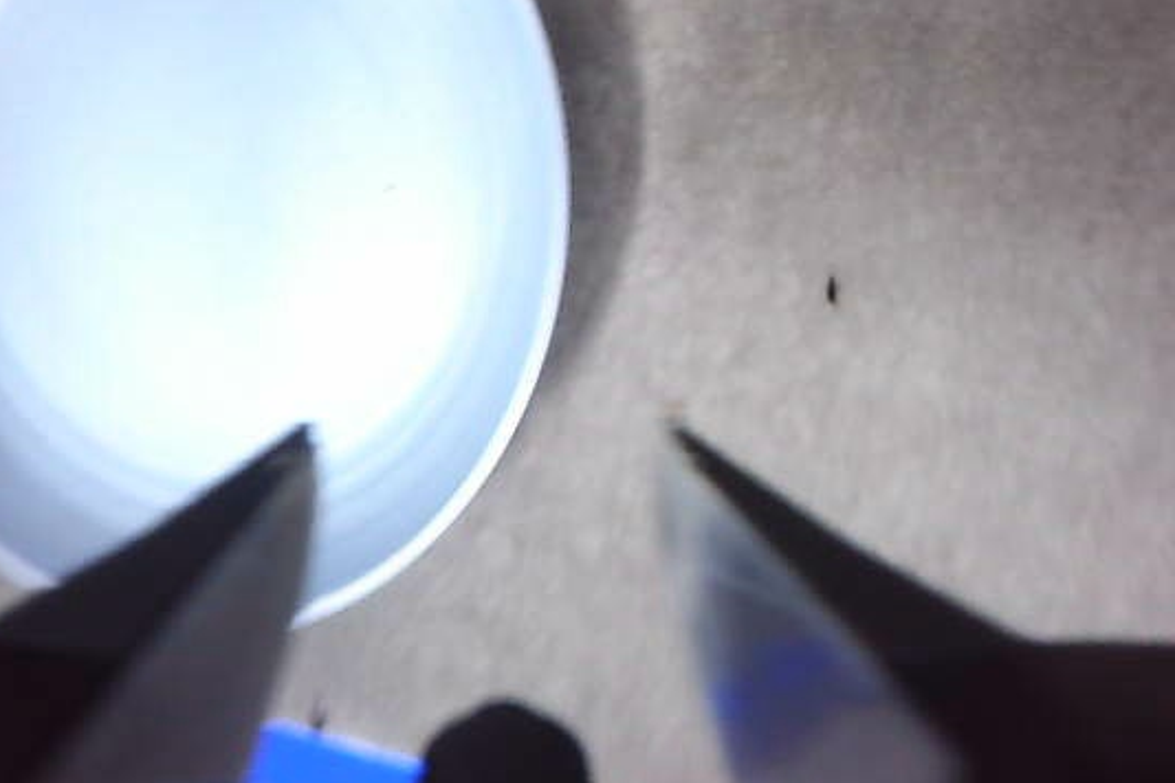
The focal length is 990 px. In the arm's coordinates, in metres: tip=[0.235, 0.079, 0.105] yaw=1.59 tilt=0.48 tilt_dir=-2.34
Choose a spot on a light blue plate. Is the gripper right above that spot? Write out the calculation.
Light blue plate: pixel (185, 150)
Where the gripper would land: (643, 379)
Error right in the picture ≈ -0.113 m
Error up in the picture ≈ 0.050 m
Picture right, in the arm's axes = (cos(yaw), sin(yaw)) = (cos(1.59), sin(1.59)) = (-0.019, 1.000)
Picture up, in the arm's axes = (-sin(yaw), cos(yaw)) = (-1.000, -0.019)
Move = error right × picture right + error up × picture up = -0.113 × (-0.019, 1.000) + 0.050 × (-1.000, -0.019) = (-0.048, -0.114) m
New position = tip + move = (0.235, 0.079) + (-0.048, -0.114) = (0.187, -0.035) m
Distance to move = √((-0.048)² + (-0.114)²) = 0.124 m
Lined up (within 0.02 m)? 0.124 ≥ 0.02, so no
